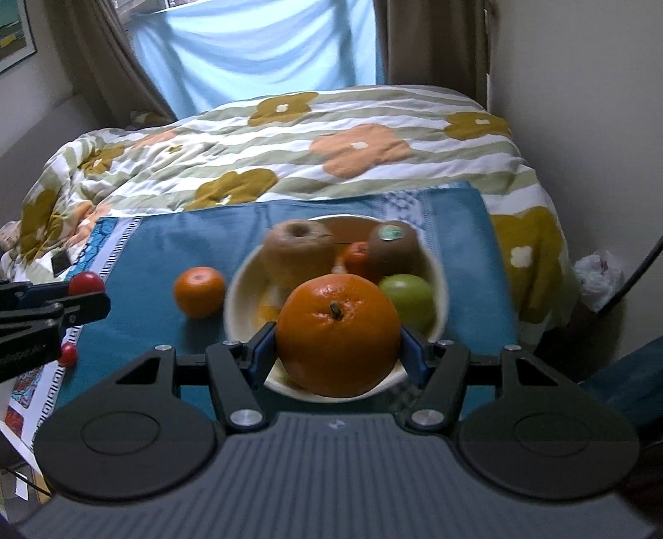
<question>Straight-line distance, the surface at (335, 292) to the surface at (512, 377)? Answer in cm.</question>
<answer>Looks like 7.3 centimeters.</answer>
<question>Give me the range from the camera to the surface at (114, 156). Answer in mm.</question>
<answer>The surface at (114, 156) sits about 1095 millimeters away.</answer>
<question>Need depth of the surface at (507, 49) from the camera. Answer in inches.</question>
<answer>35.6 inches or so.</answer>
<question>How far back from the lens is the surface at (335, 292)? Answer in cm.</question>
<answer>Approximately 12.0 centimeters.</answer>
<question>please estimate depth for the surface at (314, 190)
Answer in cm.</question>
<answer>Around 79.2 centimeters.</answer>
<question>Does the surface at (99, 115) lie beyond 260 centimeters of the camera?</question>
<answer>Nope.</answer>
